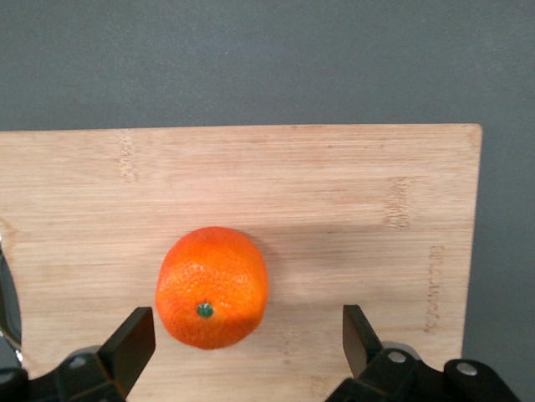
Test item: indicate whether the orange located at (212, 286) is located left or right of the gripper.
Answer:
The orange located at (212, 286)? left.
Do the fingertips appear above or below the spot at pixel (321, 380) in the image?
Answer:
The fingertips appear above the spot at pixel (321, 380) in the image.
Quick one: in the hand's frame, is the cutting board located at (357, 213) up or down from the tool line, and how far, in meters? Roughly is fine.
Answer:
You'd move 0.05 meters up.
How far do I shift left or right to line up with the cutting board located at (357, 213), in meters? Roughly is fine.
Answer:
Something like 0.07 meters to the right.
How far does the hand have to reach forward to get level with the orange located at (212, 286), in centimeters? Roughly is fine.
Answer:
Something like 1 centimeter.
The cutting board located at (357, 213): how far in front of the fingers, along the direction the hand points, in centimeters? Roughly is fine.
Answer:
7 centimeters.
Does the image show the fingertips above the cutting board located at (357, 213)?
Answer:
No.
